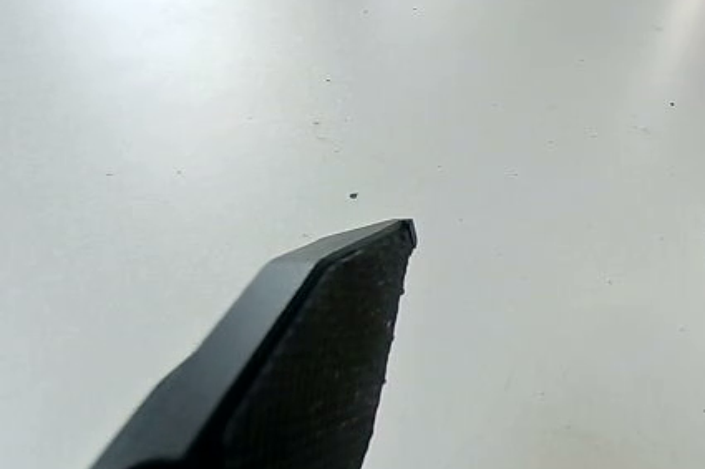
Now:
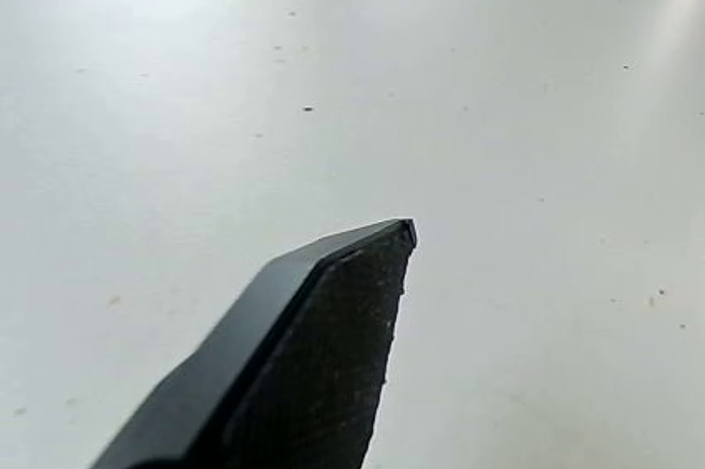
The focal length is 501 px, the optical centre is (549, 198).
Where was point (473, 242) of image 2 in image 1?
[543, 340]
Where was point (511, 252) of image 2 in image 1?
[585, 348]
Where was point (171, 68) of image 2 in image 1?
[206, 156]
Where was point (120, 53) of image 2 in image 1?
[151, 143]
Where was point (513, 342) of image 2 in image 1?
out of view
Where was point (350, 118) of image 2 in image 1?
[396, 196]
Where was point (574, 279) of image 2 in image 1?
[659, 376]
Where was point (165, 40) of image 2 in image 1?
[197, 123]
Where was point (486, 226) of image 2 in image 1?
[554, 316]
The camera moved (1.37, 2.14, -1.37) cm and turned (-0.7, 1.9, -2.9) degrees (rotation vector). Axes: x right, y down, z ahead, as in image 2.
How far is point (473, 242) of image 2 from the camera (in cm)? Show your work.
In image 1: (543, 340)
Lens distortion: small
With the camera's turn undone = (543, 340) rotated by (0.7, -1.9, 2.9) degrees = (519, 333)
Shift in y = 333 − 242 = 91 px
Pixels from centre = 333 − 198 = 135 px
Depth = (focal length × move down − pixels from centre × move ahead) / shift = (501 × 2.14 − 135 × (-1.37)) / 91 = (1072.14 − (-184.95)) / 91 = 1257.09 / 91 = 13.8 cm
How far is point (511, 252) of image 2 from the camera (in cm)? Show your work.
In image 1: (585, 348)
Lens distortion: small
With the camera's turn undone = (585, 348) rotated by (0.7, -1.9, 2.9) degrees = (561, 342)
Shift in y = 342 − 252 = 90 px
Pixels from centre = 342 − 198 = 144 px
Depth = (focal length × move down − pixels from centre × move ahead) / shift = (501 × 2.14 − 144 × (-1.37)) / 90 = (1072.14 − (-197.28)) / 90 = 1269.42 / 90 = 14.1 cm
